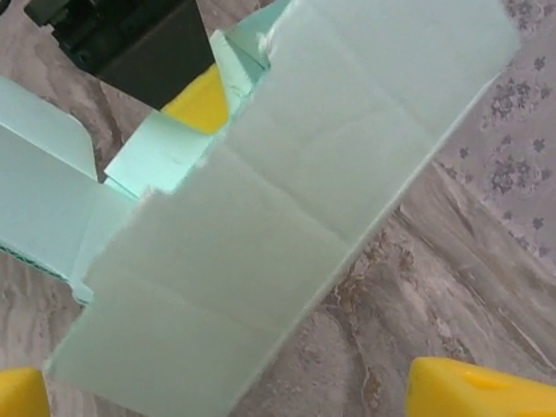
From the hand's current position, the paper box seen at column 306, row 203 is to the right.
